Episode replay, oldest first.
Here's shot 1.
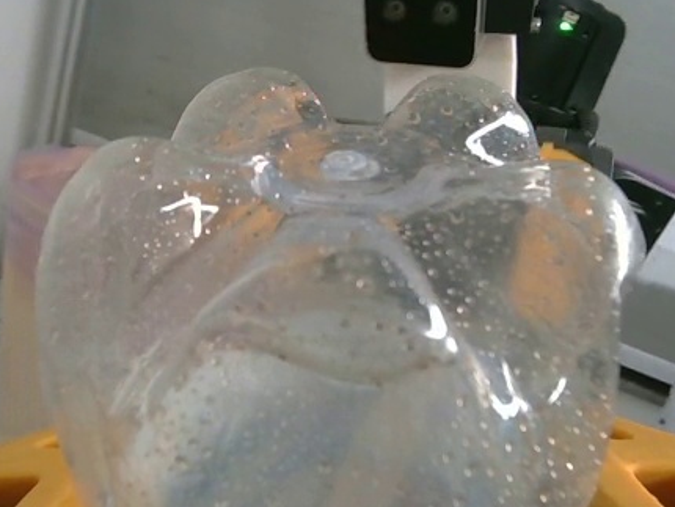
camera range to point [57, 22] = 822 millimetres
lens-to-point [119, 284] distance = 67 millimetres
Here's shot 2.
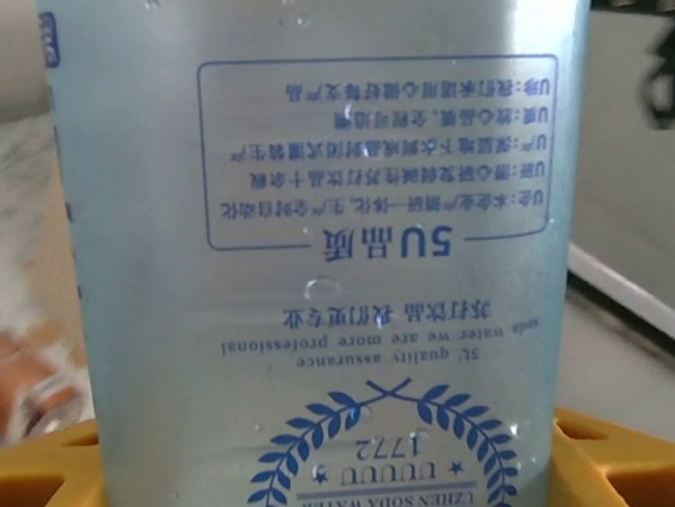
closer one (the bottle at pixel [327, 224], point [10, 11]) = The bottle at pixel [327, 224]
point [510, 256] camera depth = 61 millimetres
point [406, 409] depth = 64 millimetres
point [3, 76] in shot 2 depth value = 782 millimetres
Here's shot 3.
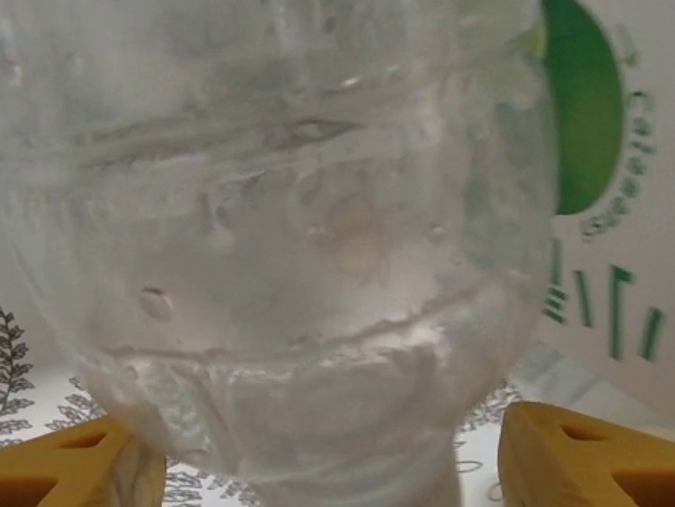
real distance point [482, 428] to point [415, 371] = 78 millimetres
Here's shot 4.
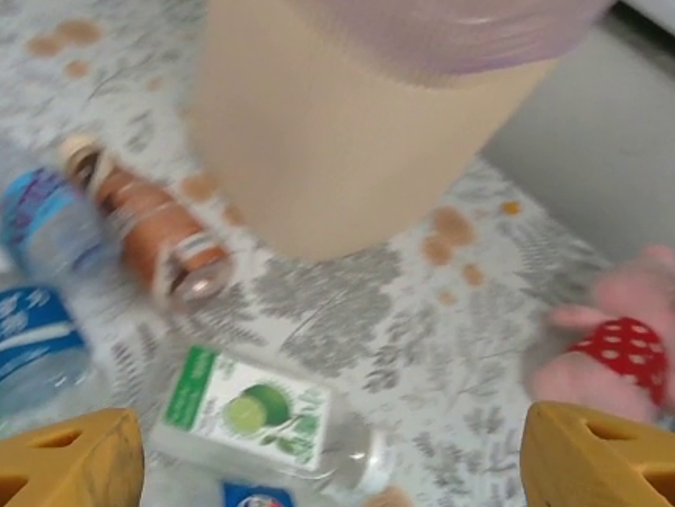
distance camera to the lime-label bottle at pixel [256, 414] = 369 millimetres
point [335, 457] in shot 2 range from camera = 64 millimetres
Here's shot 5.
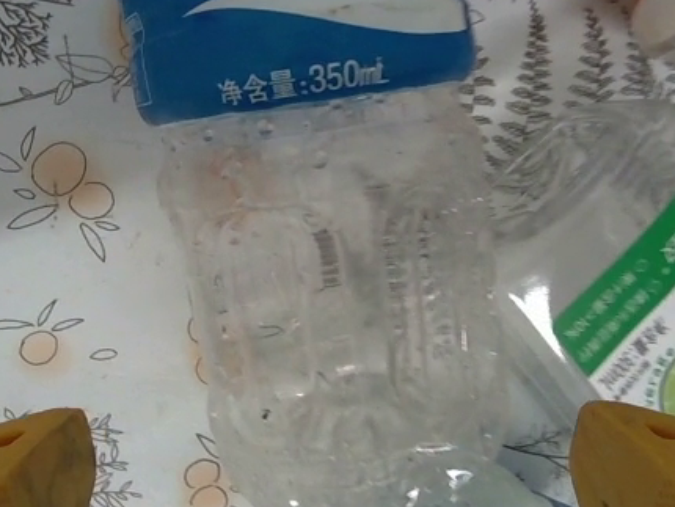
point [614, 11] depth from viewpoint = 173 millimetres
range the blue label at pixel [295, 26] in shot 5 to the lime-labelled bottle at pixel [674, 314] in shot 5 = 111 millimetres
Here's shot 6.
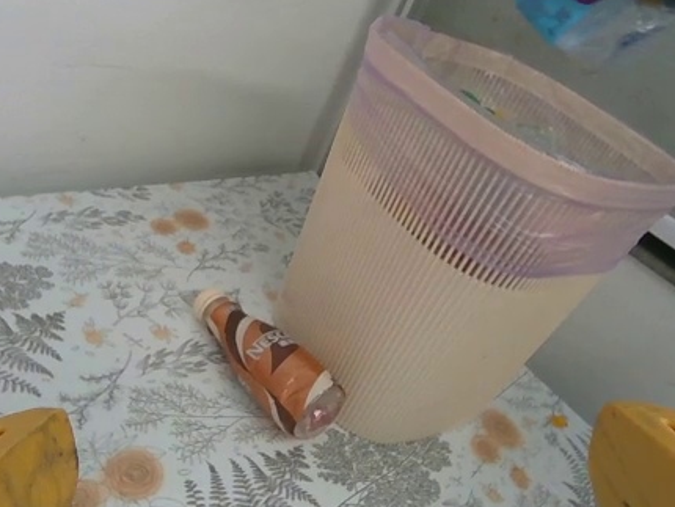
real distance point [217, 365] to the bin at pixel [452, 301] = 221 millimetres
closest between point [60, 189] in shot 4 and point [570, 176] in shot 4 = Point [60, 189] in shot 4
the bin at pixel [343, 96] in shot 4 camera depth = 364 millimetres
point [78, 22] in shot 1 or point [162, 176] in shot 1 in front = Point [162, 176] in shot 1
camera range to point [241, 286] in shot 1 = 61 millimetres
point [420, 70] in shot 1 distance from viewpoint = 228 millimetres
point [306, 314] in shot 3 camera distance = 72 millimetres
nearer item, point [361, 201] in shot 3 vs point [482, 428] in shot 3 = Point [361, 201] in shot 3
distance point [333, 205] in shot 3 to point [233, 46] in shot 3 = 24 millimetres
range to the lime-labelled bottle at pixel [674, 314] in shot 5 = 144 millimetres
